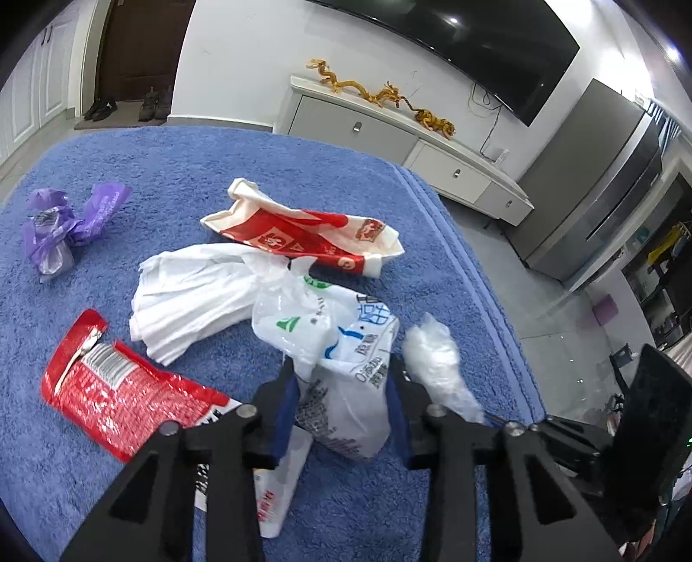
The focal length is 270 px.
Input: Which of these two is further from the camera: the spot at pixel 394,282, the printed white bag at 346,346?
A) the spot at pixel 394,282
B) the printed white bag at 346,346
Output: A)
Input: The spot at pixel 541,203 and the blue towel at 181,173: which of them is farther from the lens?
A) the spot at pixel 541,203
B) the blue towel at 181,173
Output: A)
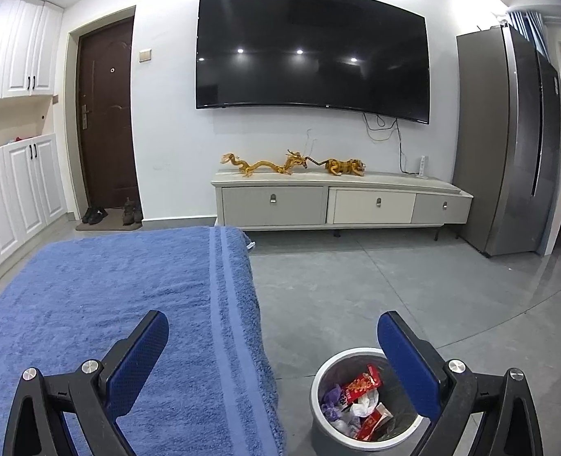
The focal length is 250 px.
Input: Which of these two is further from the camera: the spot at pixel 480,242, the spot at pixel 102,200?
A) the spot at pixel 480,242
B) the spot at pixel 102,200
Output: B)
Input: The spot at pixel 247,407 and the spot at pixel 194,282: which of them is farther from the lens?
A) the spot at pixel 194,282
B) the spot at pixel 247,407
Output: A)
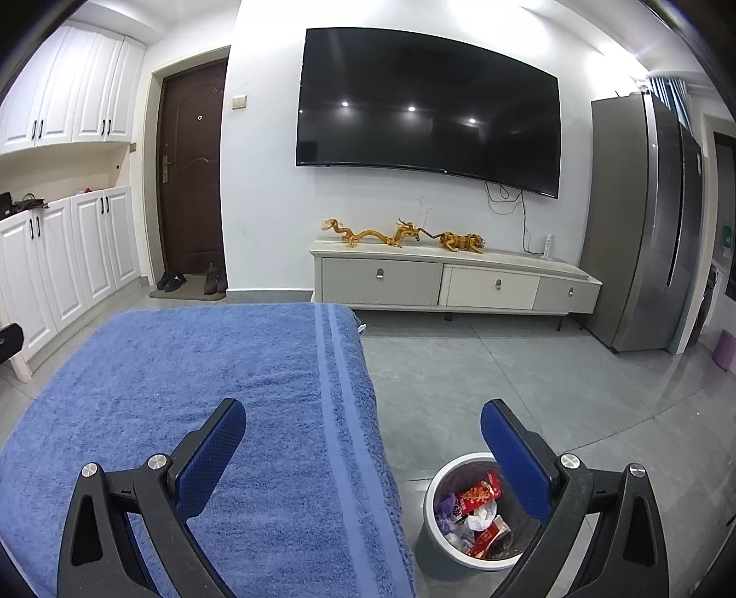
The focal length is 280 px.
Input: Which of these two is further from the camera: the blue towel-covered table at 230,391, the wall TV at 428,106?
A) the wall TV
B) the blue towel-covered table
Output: A)
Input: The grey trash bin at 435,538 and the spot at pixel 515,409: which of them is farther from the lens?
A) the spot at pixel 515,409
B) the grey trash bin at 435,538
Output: A)
